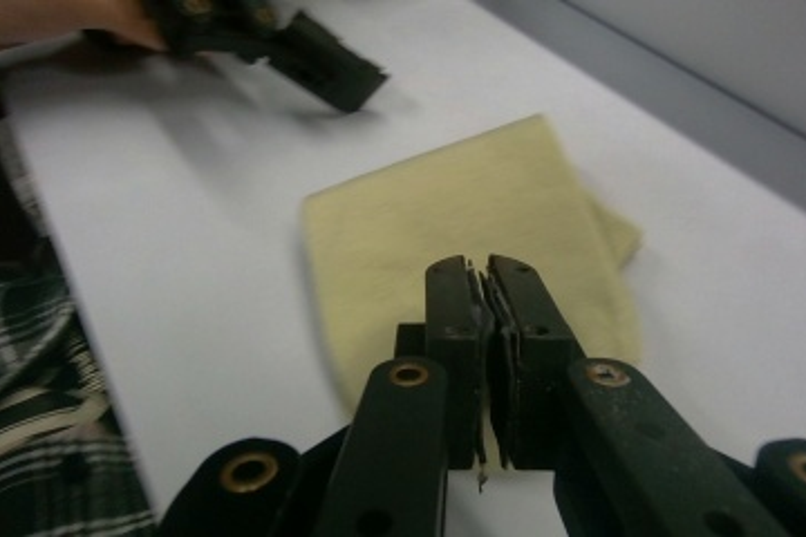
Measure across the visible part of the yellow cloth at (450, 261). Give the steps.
Physical span ≈ 10.1 cm
Opposite edges: (314, 284), (636, 230)
Span in the image = √((636 − 314)² + (284 − 230)²) = 326 px
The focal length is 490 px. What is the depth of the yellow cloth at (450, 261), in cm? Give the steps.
Distance from the camera = focal length × physical span / span in the image = 490 × 10.1 / 326 = 15.2 cm
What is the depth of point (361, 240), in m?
0.154
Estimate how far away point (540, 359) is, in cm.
7.0
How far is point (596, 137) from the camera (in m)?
0.183
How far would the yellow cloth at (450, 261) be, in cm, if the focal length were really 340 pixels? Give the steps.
Distance from the camera = focal length × physical span / span in the image = 340 × 10.1 / 326 = 10.5 cm
